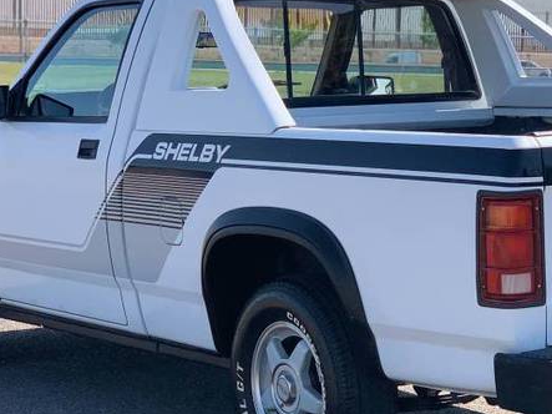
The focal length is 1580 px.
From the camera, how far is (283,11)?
6801mm

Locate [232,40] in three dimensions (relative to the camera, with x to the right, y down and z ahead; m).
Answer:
(-0.17, -0.65, 6.25)

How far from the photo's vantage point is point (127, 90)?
6728 millimetres

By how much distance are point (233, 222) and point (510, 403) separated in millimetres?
1440

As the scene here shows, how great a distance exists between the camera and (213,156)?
6.08m

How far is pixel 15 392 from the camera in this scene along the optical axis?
7.71m

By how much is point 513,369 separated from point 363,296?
705 millimetres

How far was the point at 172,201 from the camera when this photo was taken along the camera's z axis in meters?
6.33

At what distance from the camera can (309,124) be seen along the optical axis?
22.3 ft

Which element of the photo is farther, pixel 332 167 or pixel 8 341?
pixel 8 341

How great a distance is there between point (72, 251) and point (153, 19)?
1086mm

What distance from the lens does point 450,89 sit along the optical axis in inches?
285

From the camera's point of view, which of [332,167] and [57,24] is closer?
[332,167]

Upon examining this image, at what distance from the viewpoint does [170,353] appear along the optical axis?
6.62 meters

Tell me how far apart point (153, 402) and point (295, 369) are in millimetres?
1800

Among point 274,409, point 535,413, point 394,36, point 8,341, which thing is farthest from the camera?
point 8,341

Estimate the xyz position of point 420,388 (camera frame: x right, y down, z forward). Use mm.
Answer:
(515, 648, 5629)

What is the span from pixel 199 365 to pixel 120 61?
2051mm

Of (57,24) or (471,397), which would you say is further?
(57,24)

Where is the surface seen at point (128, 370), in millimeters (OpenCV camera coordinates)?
(-749, 838, 8180)

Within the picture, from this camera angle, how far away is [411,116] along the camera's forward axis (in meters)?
7.04

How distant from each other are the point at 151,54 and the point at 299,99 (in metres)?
0.66

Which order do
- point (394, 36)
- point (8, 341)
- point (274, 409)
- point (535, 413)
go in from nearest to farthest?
point (535, 413)
point (274, 409)
point (394, 36)
point (8, 341)
